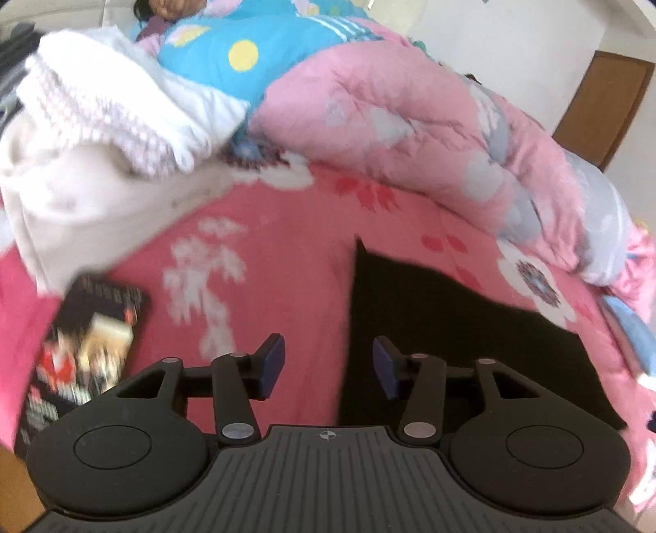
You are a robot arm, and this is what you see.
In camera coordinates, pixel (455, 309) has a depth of 344mm.
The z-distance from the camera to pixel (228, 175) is 374mm.
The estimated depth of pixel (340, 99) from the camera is 416mm.
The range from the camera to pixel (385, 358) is 123mm.
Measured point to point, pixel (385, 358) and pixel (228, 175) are 336mm apart.
